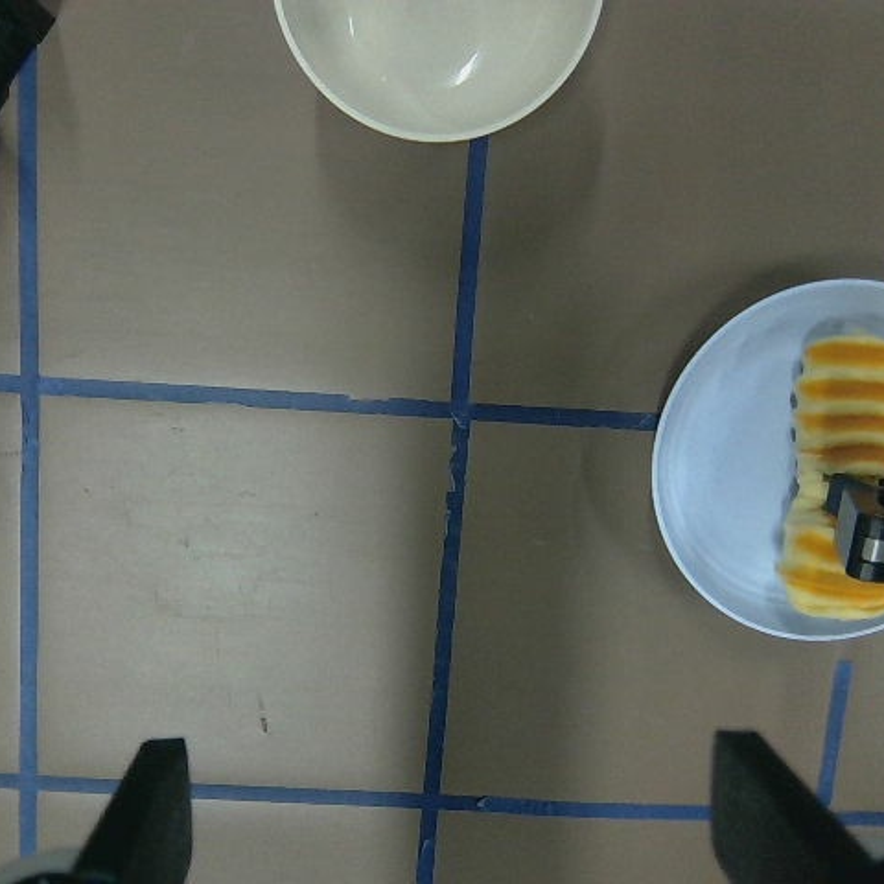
(1) Vertically, in the tool's frame, how far is it from the tool tip's line to the bread @ x=859, y=385? (Unit: cm) Roughly is fine. Write numbers in words.
Solution: up six centimetres
(2) Vertically, in the tool's frame, how far is it from the tool tip's line to the plate @ x=724, y=465? (Unit: cm) Roughly is fine. Write numbers in words.
Solution: up one centimetre
(3) How far sideways must you move the gripper to be aligned with the bread @ x=859, y=385? (Unit: cm) Roughly is fine. Write numbers in words.
Solution: right twenty-four centimetres
(4) In the direction the gripper is pointing, how far off is the plate @ x=724, y=465? (Unit: cm) Roughly is fine. Write numbers in words.
Solution: thirty-three centimetres
(5) distance left right from fingers to the plate @ x=724, y=465? (Unit: cm) Roughly is fine. Write numbers in words.
Solution: right eighteen centimetres
